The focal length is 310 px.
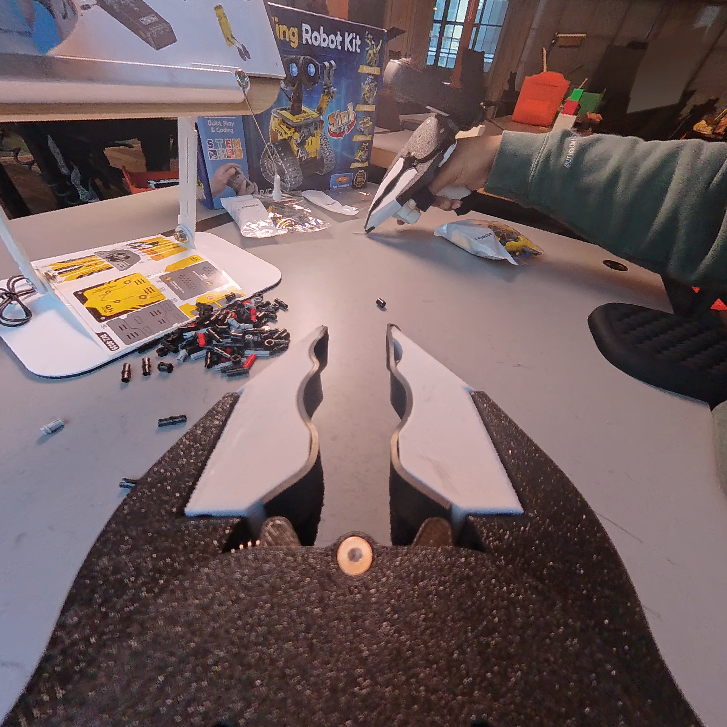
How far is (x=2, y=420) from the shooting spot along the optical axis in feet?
0.627

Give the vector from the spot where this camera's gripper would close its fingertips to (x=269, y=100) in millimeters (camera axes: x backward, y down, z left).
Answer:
(-131, -230, 88)

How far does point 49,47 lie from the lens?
0.520ft

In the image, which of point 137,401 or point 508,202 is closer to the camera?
point 137,401

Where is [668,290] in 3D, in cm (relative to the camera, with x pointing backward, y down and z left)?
(-43.4, -10.4, -43.4)

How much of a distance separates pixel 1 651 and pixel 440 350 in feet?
0.990

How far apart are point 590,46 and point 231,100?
19.356 ft

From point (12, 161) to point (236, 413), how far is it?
3.464m

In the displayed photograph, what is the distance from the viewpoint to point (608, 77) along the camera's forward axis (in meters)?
3.634

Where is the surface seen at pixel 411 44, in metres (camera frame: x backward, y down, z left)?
(-4.187, -4.384, -0.652)

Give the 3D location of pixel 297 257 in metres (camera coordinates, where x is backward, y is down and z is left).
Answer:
(-0.387, -0.134, 0.084)

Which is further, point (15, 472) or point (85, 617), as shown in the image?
point (15, 472)

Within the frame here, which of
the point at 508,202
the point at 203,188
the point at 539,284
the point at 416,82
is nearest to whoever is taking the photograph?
the point at 416,82

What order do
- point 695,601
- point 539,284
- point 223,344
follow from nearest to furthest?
point 695,601 < point 223,344 < point 539,284

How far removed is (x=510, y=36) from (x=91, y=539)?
632.6 cm

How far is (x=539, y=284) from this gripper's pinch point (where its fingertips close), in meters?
0.358

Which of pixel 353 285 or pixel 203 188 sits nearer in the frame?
pixel 353 285

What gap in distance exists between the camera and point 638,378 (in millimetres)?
286

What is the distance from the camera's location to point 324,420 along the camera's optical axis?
0.716 feet

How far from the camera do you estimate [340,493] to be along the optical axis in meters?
0.183

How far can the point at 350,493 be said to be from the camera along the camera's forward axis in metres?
0.183

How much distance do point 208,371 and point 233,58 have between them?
24.8 cm

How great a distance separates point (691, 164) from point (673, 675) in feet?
1.401

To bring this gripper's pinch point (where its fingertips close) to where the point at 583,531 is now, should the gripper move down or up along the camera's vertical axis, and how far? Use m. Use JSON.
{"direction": "down", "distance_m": 0.047}

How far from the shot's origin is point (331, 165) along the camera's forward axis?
547 mm

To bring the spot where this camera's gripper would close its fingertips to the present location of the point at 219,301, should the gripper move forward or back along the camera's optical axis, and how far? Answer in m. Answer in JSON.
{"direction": "forward", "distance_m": 0.145}

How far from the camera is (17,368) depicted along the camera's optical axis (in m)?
0.220
